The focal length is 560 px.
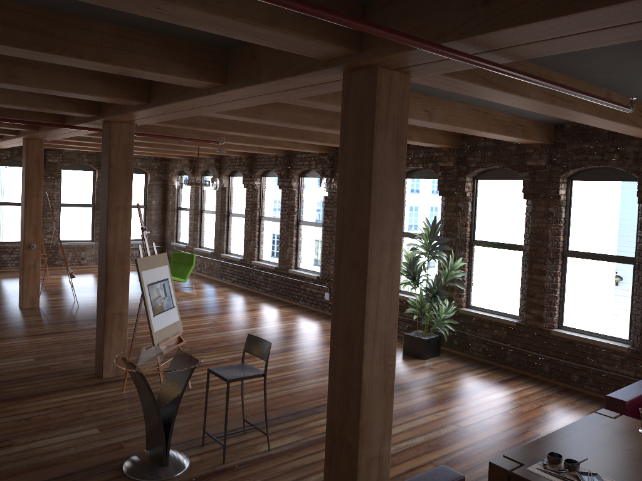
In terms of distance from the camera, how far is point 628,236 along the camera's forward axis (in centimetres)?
678

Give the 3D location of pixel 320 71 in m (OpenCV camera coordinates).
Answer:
(-0.01, -0.87, 3.37)

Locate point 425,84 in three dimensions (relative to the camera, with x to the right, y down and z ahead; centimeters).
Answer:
(71, -90, 380)

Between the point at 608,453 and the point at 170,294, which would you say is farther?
the point at 170,294

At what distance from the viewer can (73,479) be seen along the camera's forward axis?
172 inches

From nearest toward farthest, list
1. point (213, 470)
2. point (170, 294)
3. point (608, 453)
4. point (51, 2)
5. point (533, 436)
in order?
1. point (51, 2)
2. point (608, 453)
3. point (213, 470)
4. point (533, 436)
5. point (170, 294)

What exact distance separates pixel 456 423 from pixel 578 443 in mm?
1778

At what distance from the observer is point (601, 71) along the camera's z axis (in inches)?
170

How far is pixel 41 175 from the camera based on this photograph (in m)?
10.1

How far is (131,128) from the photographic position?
22.0 feet

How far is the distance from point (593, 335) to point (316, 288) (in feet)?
17.8

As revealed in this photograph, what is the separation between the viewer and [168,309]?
6.30 meters

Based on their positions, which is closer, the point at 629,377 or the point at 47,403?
the point at 47,403

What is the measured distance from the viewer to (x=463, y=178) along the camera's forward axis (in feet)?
27.5

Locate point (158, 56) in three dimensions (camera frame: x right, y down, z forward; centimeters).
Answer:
(-112, -110, 384)

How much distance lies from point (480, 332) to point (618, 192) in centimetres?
274

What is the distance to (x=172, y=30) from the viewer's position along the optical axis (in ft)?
12.2

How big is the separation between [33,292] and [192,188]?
11.3 feet

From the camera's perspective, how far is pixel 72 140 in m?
10.5

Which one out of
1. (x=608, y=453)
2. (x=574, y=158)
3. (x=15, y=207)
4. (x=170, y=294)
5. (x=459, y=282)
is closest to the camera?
(x=608, y=453)

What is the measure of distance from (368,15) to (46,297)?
33.8 feet

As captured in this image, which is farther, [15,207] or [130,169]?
[15,207]

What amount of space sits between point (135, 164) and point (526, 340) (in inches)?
480
